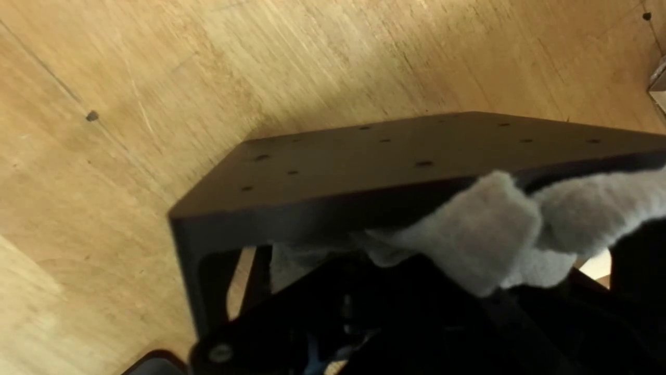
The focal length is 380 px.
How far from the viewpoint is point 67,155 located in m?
0.199

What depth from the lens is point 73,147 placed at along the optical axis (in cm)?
19.9

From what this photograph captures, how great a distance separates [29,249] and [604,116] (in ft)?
1.188

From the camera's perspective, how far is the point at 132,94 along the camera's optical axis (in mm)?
199

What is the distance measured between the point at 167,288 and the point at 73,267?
0.051 meters

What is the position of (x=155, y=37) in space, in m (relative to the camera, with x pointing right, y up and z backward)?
(-0.091, 0.077, -0.195)

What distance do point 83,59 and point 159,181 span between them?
0.230ft

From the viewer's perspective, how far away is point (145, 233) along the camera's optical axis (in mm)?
217

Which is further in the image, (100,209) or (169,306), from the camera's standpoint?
(169,306)

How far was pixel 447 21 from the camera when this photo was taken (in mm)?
223

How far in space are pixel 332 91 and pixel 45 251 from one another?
18.0 cm

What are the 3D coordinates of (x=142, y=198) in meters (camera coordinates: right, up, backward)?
(-0.106, -0.005, -0.212)

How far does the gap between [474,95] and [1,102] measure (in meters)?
0.256

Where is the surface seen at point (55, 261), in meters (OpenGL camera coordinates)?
(-0.154, -0.039, -0.210)

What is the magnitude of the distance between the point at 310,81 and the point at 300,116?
0.066 feet

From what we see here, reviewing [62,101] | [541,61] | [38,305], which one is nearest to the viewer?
[62,101]

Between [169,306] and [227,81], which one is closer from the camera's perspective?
[227,81]

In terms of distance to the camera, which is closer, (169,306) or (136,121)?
(136,121)

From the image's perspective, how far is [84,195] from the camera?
205 millimetres

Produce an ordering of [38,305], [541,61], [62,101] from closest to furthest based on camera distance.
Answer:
[62,101] → [38,305] → [541,61]

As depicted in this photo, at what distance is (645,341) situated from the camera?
0.091 m

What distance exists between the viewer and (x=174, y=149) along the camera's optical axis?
0.687 ft

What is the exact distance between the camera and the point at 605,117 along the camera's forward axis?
26.1cm
